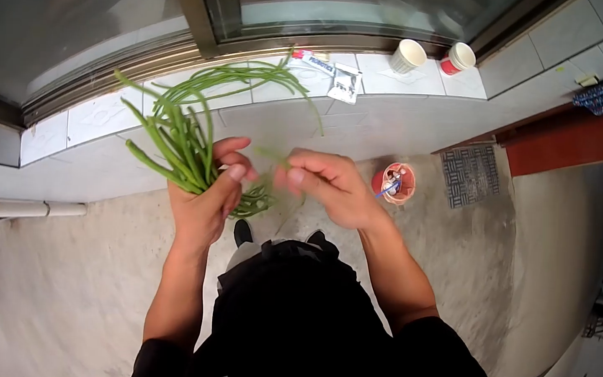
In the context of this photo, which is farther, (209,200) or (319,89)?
(319,89)

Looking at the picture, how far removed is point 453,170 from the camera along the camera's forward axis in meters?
1.73

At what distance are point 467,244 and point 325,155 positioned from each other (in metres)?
2.01

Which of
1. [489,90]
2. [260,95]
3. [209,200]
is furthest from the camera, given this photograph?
[489,90]

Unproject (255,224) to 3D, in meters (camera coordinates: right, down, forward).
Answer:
(-0.271, 0.214, 1.514)

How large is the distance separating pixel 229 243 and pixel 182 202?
4.097ft

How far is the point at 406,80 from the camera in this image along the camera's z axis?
57.1 cm

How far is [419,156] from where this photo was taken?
1.62 metres

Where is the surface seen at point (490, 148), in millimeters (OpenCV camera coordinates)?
(1651, -360, 1790)

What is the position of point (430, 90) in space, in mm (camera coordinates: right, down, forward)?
(343, -259, 586)

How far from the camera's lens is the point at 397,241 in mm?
325

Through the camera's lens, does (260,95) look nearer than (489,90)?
Yes

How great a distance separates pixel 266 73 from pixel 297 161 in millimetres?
327

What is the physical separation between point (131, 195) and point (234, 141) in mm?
1775

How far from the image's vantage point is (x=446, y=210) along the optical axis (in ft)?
5.55

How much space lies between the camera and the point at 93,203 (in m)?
1.42

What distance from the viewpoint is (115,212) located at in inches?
58.67

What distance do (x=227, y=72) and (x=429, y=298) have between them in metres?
0.59

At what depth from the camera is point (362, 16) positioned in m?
0.54

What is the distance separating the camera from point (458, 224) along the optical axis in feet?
5.60

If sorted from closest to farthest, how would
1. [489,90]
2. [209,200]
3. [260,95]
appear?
[209,200]
[260,95]
[489,90]

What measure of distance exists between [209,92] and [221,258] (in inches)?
42.28
